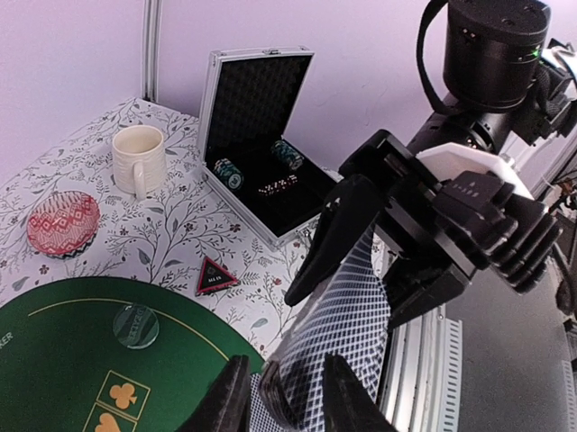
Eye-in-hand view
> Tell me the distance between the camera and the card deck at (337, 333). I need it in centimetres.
11.6 centimeters
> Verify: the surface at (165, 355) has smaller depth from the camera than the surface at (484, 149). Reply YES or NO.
NO
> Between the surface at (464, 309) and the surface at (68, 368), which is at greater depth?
the surface at (464, 309)
